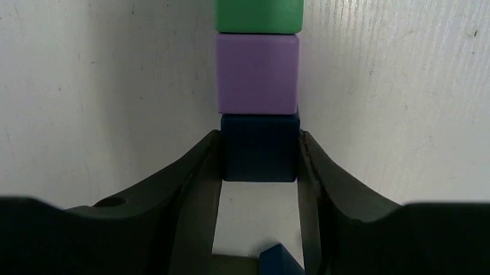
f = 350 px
(1) Is the purple cube near <256, 64> under 50 mm across? Return a boolean.
Solution: true
(2) To be placed on the purple cube near <256, 64>, does the dark blue block near <260, 152> have to go down or up in the frame?
Solution: up
